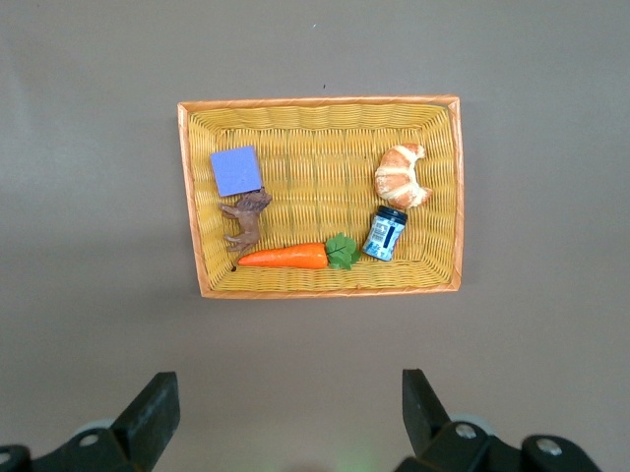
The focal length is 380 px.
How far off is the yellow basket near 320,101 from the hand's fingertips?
roughly 43.2 centimetres
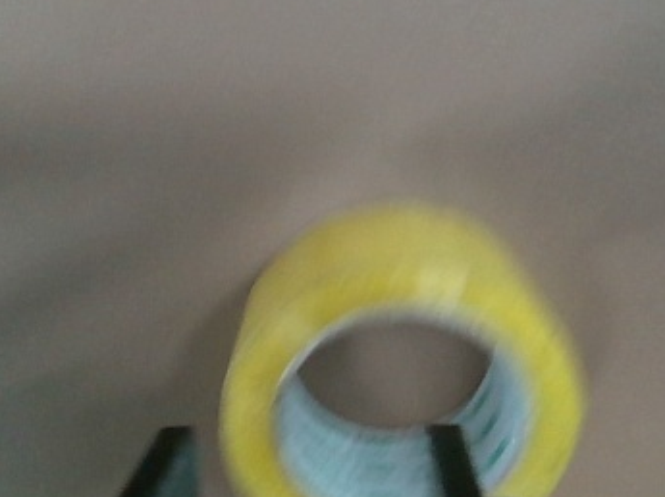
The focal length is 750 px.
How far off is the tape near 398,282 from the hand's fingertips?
roughly 5.5 centimetres
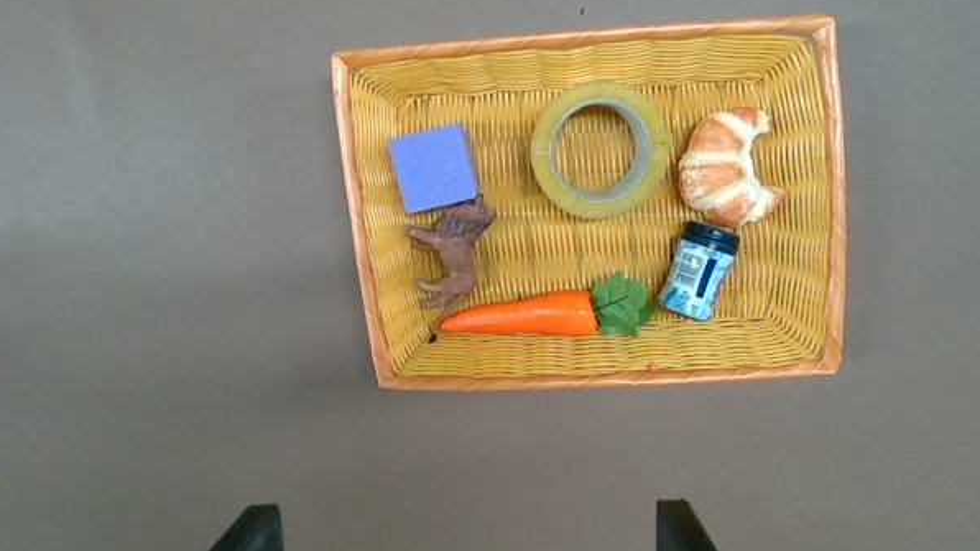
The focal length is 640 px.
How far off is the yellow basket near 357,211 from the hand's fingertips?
roughly 39.0 centimetres
